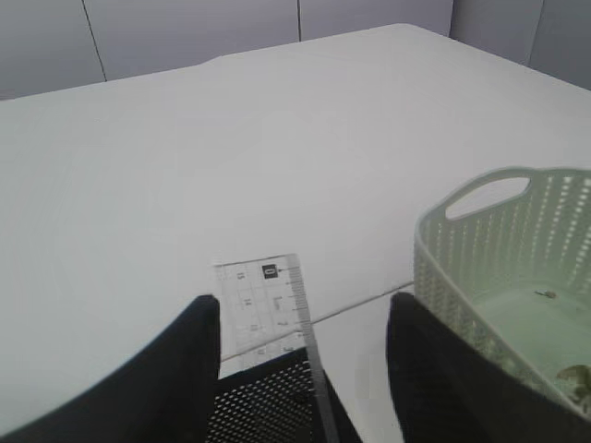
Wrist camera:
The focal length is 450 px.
Which image direction, right or left, takes a centred tool toward the basket near <499, 250>?
Answer:
right
Which side, left or right, should the arm veer to avoid clipping the basket near <499, 250>?
Answer:
left
